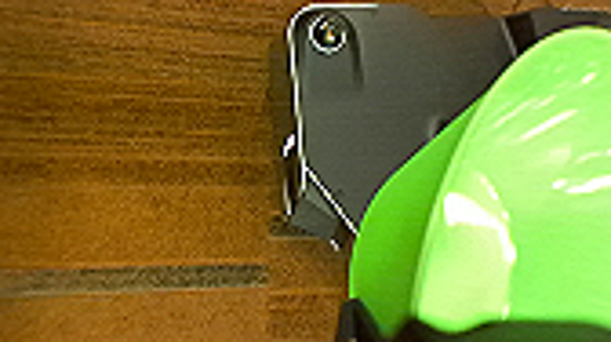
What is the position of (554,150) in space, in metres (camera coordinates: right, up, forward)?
(0.129, 0.010, 0.170)

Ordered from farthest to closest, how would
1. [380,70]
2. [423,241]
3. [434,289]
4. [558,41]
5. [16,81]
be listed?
[16,81], [380,70], [434,289], [558,41], [423,241]

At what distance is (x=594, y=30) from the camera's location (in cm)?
13.2

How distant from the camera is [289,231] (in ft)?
2.426

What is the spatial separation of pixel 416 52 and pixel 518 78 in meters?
0.417

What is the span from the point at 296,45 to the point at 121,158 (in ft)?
1.509

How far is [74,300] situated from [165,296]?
0.572 ft

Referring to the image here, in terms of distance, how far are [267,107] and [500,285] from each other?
2.104 feet

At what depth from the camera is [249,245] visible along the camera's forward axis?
0.726 meters

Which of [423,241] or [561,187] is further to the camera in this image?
[561,187]

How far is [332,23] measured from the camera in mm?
488

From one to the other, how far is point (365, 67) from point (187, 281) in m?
0.558

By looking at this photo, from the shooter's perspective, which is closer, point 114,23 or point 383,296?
point 383,296

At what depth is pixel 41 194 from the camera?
67.0 cm

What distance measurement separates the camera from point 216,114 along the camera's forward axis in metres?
0.737

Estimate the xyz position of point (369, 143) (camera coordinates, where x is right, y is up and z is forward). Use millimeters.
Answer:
(89, 39, 463)

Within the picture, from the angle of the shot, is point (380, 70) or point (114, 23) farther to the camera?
point (114, 23)

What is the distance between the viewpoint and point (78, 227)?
676 mm

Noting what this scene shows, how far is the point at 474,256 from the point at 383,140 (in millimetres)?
300

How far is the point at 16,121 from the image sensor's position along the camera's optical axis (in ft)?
2.204

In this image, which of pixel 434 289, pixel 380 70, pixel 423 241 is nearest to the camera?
pixel 423 241

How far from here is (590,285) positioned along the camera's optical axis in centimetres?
17.2

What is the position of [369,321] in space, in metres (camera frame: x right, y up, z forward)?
(0.020, -0.048, 0.105)
